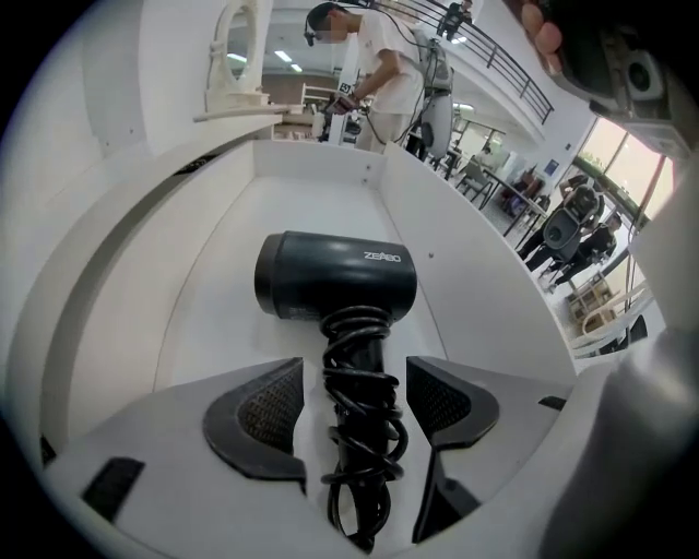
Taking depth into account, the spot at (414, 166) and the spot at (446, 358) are 10.6 inches apart.
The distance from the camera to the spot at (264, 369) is 3.1 inches.
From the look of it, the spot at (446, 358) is 5.8 inches from the camera.
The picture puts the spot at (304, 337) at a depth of 5.4 inches.
